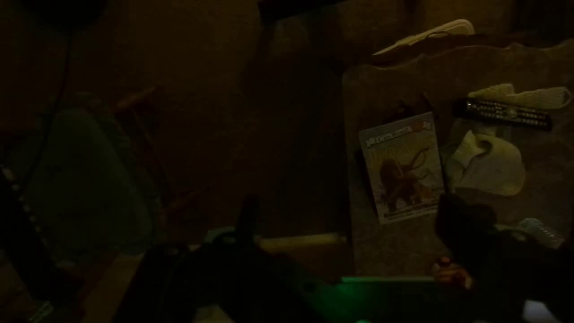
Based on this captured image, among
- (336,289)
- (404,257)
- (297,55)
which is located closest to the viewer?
(336,289)

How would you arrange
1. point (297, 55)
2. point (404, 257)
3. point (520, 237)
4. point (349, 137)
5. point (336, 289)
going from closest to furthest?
1. point (336, 289)
2. point (520, 237)
3. point (349, 137)
4. point (404, 257)
5. point (297, 55)

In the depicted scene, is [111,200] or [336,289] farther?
[111,200]

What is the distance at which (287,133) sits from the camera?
1.314 meters

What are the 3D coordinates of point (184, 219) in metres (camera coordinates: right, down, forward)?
(-0.484, 0.257, 1.523)

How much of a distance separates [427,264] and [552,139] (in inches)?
16.08

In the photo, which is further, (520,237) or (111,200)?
(111,200)

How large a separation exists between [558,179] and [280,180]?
0.915m

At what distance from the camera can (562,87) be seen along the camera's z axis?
27.06 inches

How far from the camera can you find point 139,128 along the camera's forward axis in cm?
131.2

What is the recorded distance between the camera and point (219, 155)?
137.6 centimetres

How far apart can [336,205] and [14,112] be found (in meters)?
1.410

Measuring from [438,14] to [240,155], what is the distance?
34.79 inches

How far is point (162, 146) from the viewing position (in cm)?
137.2

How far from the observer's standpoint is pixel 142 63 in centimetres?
125.1

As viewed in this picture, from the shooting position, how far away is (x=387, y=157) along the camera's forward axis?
2.308 feet

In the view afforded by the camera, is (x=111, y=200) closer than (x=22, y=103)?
Yes

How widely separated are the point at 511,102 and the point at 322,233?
3.207 ft

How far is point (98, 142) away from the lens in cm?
89.9

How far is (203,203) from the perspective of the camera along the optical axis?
1.478 m

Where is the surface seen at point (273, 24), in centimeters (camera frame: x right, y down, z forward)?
(-5.6, -49.1, 116.5)

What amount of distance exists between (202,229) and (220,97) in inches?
25.00

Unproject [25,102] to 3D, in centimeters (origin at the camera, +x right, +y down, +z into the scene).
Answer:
(-108.7, -25.3, 135.6)
